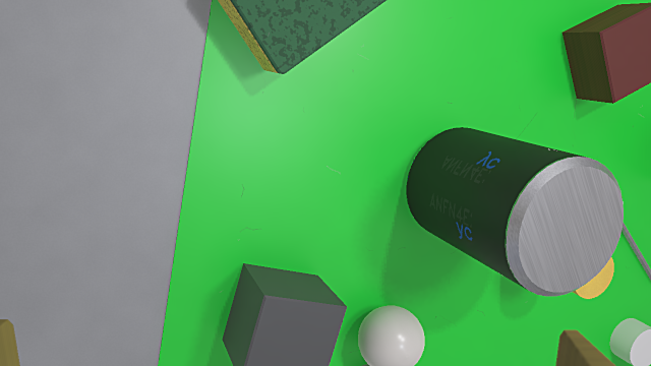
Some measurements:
Question: Could you work out how far sideways the hand must move to line up with the cylinder located at [632, 342], in millimeters?
Answer: 243 to the right

Question: Work out how far left or right the block located at [282, 319] is from the claw. Measure in millimeters.
Answer: 20 to the left

Question: Tell me the gap between the fingertips and the can located at [518, 207]. Measure in millimeters. Digits only.
Answer: 200

Question: As viewed from the wrist camera, by how much is the block located at [610, 53] above or below the gripper's line, in millimeters?
Answer: 36 up

